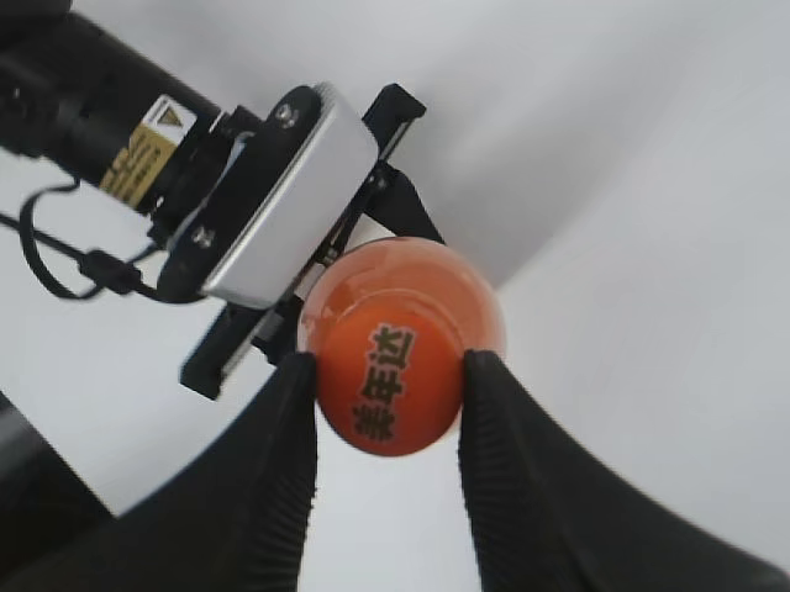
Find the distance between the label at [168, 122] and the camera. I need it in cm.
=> 22.8 centimeters from the camera.
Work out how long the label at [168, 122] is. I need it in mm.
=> I'd say 43 millimeters.
